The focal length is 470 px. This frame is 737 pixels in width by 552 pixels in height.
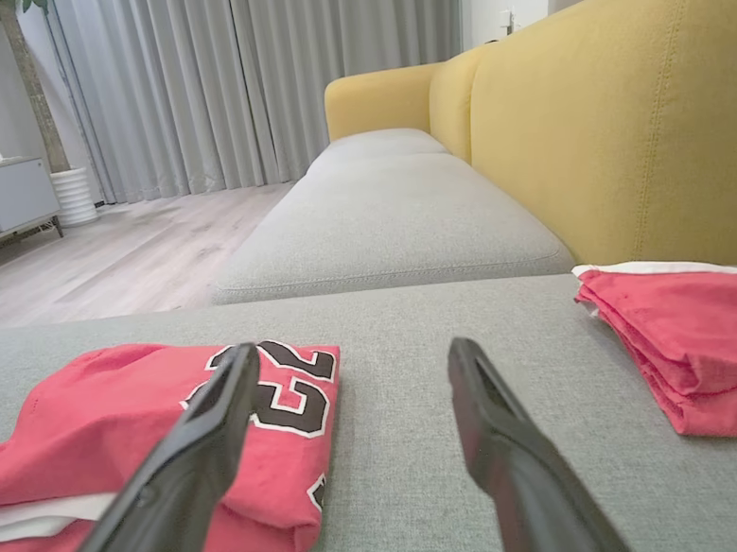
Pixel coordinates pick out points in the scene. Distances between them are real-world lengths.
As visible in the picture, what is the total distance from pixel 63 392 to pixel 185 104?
3800mm

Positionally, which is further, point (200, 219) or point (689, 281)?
point (200, 219)

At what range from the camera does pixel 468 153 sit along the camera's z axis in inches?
65.82

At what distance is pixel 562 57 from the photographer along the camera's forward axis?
30.25 inches

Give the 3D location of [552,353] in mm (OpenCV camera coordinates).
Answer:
(126, 54, 321)

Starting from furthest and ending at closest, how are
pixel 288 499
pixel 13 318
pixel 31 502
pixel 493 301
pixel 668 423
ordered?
pixel 13 318 > pixel 493 301 > pixel 668 423 > pixel 31 502 > pixel 288 499

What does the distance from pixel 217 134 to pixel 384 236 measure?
3.35m

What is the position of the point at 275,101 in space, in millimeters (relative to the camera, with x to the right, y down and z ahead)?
(-697, -1303, 3595)

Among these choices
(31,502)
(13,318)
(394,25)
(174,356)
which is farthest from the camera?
(394,25)

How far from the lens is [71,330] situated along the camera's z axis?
1.581 feet

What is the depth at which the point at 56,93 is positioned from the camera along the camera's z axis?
3435 mm

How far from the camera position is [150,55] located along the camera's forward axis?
348.9 centimetres

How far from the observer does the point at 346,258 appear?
68.0 centimetres

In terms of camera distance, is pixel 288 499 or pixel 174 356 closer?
pixel 288 499

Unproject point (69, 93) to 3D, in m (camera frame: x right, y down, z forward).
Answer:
(-2.279, -1.399, 3.550)

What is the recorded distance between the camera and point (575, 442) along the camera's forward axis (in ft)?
0.80

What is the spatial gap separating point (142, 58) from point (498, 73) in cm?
323.7

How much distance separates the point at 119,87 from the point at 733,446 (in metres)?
4.20

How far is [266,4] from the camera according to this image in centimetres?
338.5

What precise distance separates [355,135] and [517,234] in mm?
2137

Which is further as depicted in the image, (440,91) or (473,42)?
(473,42)

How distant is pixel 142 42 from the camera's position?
3.46 meters

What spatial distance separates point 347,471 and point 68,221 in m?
3.48
